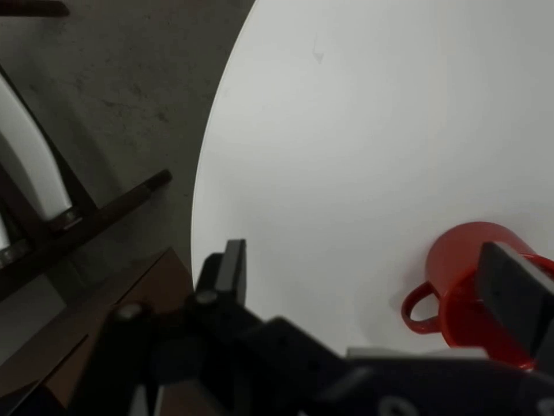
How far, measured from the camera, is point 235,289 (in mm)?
123

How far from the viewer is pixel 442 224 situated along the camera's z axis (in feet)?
1.19

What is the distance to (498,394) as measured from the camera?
8.7 centimetres

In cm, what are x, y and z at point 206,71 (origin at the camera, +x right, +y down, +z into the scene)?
(-17.7, -34.5, 107.3)

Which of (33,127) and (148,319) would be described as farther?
(33,127)

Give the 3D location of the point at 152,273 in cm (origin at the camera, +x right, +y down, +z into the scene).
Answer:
(-34.4, 18.0, 117.5)

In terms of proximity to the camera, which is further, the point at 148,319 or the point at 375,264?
the point at 375,264

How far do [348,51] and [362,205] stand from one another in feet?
0.42

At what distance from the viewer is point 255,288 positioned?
412 millimetres

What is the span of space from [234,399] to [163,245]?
1.22 metres

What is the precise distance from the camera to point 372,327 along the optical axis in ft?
1.33

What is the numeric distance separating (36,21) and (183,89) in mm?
440

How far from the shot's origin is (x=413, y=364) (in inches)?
3.75

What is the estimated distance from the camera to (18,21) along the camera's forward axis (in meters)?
1.14

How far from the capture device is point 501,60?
314 millimetres

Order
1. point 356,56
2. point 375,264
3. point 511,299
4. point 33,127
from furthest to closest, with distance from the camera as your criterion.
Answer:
point 33,127 → point 375,264 → point 356,56 → point 511,299

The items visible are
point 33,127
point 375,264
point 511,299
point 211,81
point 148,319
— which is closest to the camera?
point 148,319

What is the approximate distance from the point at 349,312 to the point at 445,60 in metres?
0.23

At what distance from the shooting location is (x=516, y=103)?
322mm

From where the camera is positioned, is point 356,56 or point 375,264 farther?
point 375,264

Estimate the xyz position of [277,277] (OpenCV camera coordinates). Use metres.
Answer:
(0.001, 0.066, 0.404)

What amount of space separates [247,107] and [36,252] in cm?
57.2

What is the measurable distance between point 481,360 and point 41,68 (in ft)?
4.39
